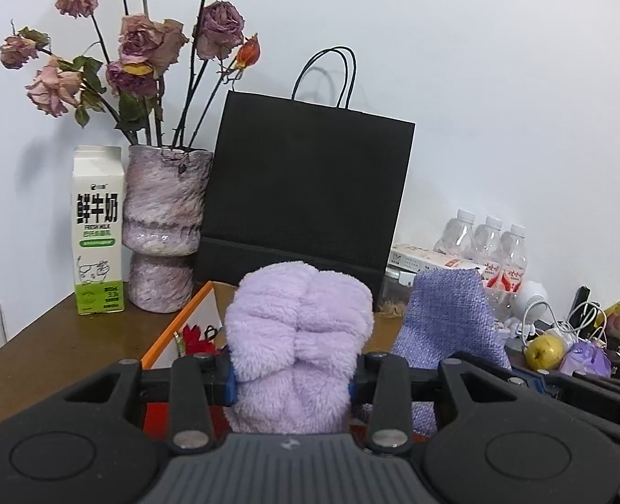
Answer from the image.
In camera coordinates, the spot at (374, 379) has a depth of 10.3 centimetres.
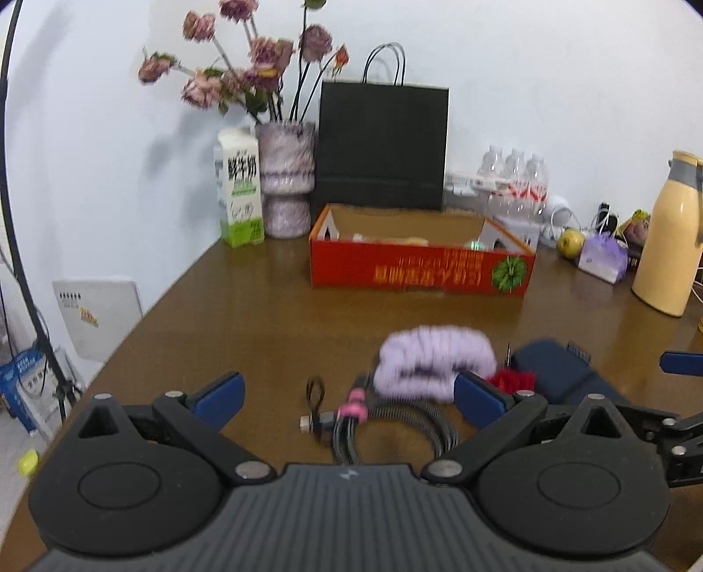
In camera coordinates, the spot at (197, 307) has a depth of 39.6 centimetres.
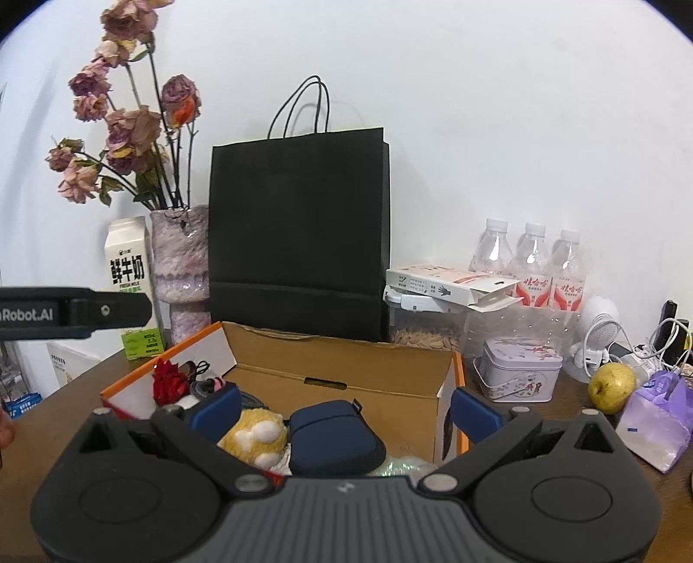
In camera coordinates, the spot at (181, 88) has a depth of 28.8 centimetres.
